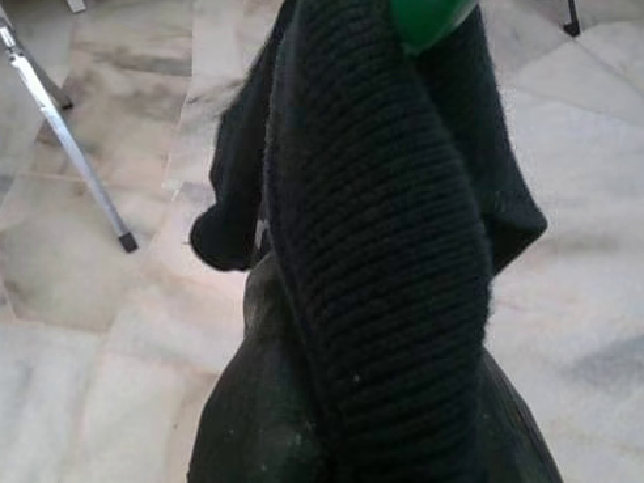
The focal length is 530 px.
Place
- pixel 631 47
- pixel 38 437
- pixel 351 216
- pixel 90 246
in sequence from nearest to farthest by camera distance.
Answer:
pixel 351 216 → pixel 38 437 → pixel 90 246 → pixel 631 47

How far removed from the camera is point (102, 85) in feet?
3.747

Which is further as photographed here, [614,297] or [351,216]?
[614,297]

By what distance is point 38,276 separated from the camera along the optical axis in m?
0.855

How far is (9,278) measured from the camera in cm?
85.6

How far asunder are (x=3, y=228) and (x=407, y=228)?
1039mm

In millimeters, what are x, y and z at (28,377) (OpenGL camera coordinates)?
(-442, -205, -761)

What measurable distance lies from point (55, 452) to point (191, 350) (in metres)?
0.228

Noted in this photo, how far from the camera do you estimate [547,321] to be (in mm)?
782

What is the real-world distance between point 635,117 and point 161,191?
2.948 feet

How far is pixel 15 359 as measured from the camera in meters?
0.780

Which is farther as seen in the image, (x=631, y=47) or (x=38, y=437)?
(x=631, y=47)

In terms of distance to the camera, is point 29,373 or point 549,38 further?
point 549,38

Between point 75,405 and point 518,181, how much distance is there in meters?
0.791

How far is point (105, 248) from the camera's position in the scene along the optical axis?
0.880m

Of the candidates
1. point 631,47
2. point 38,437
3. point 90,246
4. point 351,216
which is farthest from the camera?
point 631,47

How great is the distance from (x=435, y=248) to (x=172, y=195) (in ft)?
3.061

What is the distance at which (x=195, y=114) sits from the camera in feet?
3.500

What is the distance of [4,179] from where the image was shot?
98.5cm

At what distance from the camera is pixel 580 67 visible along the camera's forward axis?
3.619 feet

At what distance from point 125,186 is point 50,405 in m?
0.406

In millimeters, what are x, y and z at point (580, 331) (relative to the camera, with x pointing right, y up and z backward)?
(378, -133, -771)

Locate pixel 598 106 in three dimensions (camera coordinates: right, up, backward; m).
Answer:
(0.534, 0.260, -1.030)
